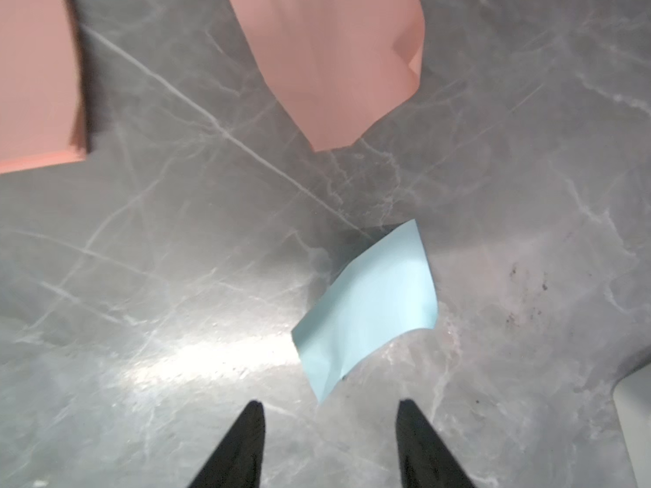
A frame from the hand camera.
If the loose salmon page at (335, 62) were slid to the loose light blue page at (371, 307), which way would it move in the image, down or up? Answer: Down
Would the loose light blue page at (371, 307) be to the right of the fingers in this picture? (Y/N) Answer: Y
